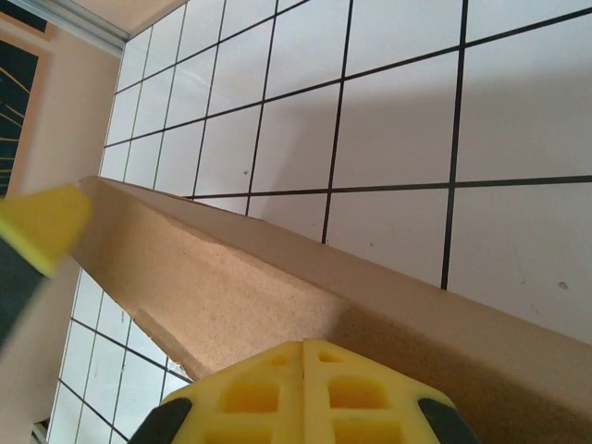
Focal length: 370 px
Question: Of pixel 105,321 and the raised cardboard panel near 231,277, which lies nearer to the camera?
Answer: The raised cardboard panel near 231,277.

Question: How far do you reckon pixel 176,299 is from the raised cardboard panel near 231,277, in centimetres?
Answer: About 3.0 cm.

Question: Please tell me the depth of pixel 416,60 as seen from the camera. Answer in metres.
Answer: About 0.275 m.

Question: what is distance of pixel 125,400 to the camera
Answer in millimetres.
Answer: About 459 mm.

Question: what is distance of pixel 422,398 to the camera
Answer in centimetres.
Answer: About 6.2 cm.

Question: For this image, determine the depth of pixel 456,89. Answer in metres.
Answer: About 0.251 m.

